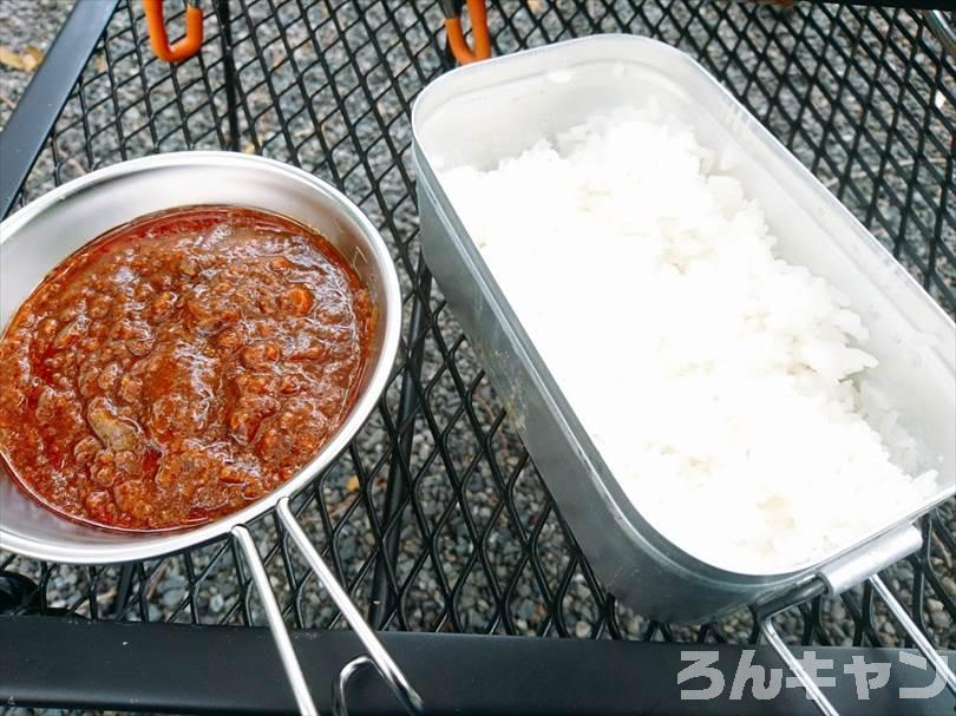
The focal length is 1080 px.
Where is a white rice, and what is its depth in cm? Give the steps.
Pixel: (693, 343)
Edges: (530, 149), (856, 538)
Apparent span = sqrt((856 - 530)^2 + (538 - 149)^2) = 508 px
Actual span ≈ 12.9 cm
Distance from the camera = focal length * actual span / apparent span = 1080 * 12.9 / 508 = 27.4 cm
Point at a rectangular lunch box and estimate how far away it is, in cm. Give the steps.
Pixel: (804, 238)
Edges: (488, 64), (870, 573)
Apparent span = sqrt((870 - 488)^2 + (573 - 64)^2) = 636 px
Actual span ≈ 15.7 cm
Distance from the camera = focal length * actual span / apparent span = 1080 * 15.7 / 636 = 26.7 cm
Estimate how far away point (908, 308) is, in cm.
25.2
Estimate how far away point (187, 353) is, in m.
0.25
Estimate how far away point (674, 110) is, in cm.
30.6
